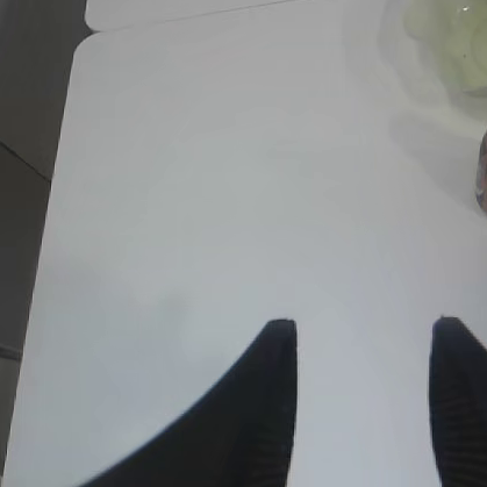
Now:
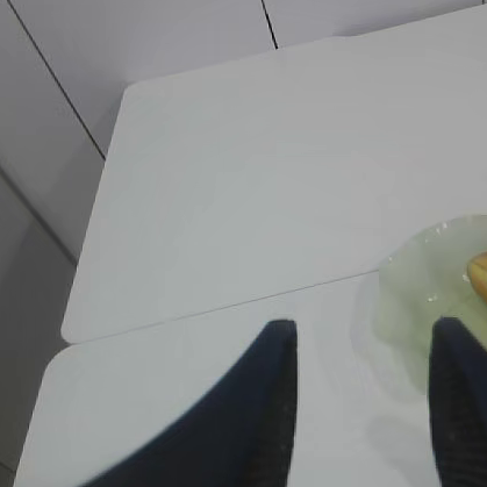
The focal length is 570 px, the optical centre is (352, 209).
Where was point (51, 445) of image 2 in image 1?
[89, 120]
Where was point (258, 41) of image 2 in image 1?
out of view
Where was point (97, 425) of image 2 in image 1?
[131, 106]
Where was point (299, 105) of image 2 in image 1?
out of view
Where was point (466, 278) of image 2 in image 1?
out of view
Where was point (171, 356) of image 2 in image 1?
[198, 49]
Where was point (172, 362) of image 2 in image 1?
[199, 55]
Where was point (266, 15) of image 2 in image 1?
out of view
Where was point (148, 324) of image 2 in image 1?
[172, 19]
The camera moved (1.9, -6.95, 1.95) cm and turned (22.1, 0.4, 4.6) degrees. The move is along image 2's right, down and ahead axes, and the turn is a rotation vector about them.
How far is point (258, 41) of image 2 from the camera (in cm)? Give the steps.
In image 1: out of view, so can't triangulate
Estimated depth ≈ 105.5 cm
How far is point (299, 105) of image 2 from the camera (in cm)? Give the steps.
In image 1: out of view, so can't triangulate
Estimated depth ≈ 92.0 cm
